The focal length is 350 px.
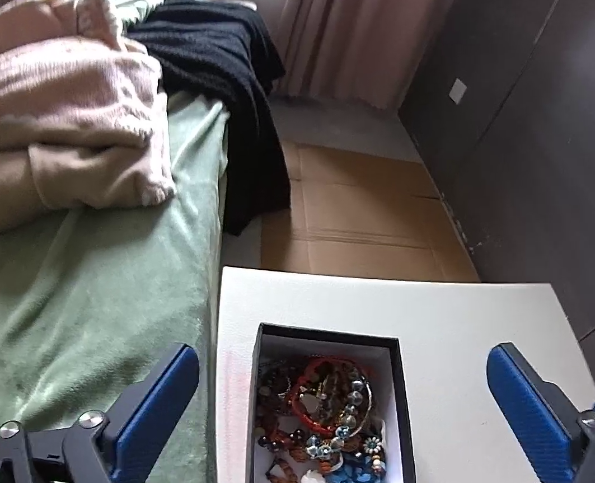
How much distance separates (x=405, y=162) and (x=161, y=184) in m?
1.220

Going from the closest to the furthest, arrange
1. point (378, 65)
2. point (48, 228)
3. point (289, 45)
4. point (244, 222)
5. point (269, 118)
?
point (48, 228) → point (269, 118) → point (244, 222) → point (289, 45) → point (378, 65)

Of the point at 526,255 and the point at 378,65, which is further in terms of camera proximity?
the point at 378,65

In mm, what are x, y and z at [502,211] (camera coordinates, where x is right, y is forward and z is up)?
(629, 927, 94)

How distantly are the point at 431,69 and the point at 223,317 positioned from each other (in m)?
1.530

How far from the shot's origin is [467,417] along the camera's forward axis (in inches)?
10.27

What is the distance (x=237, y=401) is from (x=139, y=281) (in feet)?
0.463

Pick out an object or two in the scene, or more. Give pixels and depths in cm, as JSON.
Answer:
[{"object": "square black box", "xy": [402, 421], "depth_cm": 20.5}]

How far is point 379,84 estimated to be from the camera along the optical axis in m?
1.494

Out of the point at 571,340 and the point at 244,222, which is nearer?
the point at 571,340

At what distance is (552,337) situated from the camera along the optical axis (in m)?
0.335

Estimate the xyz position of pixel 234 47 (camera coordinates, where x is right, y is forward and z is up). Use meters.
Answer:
(-0.158, 0.706, 0.449)

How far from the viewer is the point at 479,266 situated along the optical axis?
101.5 cm

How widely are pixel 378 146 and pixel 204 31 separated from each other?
0.909 metres

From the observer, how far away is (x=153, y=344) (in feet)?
0.848

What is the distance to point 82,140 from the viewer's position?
30.5cm

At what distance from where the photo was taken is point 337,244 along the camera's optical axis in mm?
995

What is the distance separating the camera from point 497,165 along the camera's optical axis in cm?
95.4
